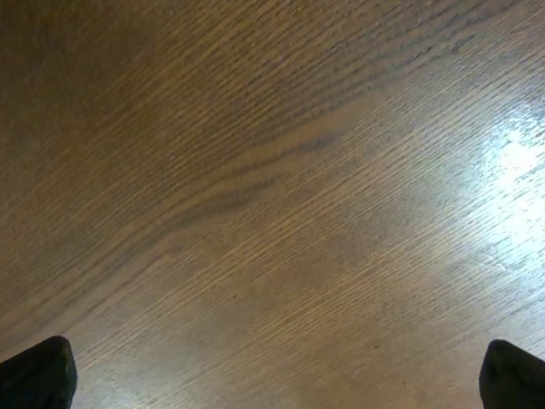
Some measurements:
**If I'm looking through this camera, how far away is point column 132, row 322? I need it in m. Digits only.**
0.238

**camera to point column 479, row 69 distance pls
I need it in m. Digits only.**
0.192

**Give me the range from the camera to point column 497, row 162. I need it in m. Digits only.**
0.209

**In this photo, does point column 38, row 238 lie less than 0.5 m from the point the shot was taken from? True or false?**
True

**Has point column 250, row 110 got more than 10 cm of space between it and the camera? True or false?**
True

